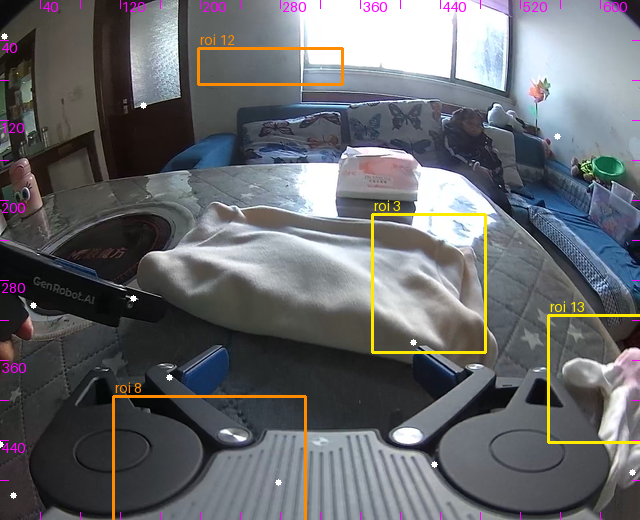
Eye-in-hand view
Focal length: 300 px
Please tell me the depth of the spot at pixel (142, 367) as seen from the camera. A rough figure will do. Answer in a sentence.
The photo places the spot at pixel (142, 367) at a depth of 182 millimetres.
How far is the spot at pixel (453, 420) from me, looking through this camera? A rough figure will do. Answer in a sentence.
Measured from the camera, the spot at pixel (453, 420) is 63 millimetres away.
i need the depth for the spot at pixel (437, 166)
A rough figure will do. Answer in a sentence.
The camera sees the spot at pixel (437, 166) at a depth of 1667 millimetres.
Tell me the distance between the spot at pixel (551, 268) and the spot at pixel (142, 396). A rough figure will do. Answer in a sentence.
As the crow flies, the spot at pixel (551, 268) to the spot at pixel (142, 396) is 392 millimetres.
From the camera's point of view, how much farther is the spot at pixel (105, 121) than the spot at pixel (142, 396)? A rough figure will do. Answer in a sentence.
The spot at pixel (105, 121) is farther from the camera than the spot at pixel (142, 396) by 1608 millimetres.
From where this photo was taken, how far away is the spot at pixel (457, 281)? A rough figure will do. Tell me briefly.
The spot at pixel (457, 281) sits 234 millimetres from the camera.
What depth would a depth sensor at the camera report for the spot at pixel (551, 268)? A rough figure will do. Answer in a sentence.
The camera sees the spot at pixel (551, 268) at a depth of 276 millimetres.
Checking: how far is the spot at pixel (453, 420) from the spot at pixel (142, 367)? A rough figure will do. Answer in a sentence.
Going straight from the spot at pixel (453, 420) to the spot at pixel (142, 367) covers 205 millimetres.
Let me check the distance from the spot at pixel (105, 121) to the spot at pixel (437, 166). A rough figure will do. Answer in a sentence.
As the crow flies, the spot at pixel (105, 121) to the spot at pixel (437, 166) is 2543 millimetres.
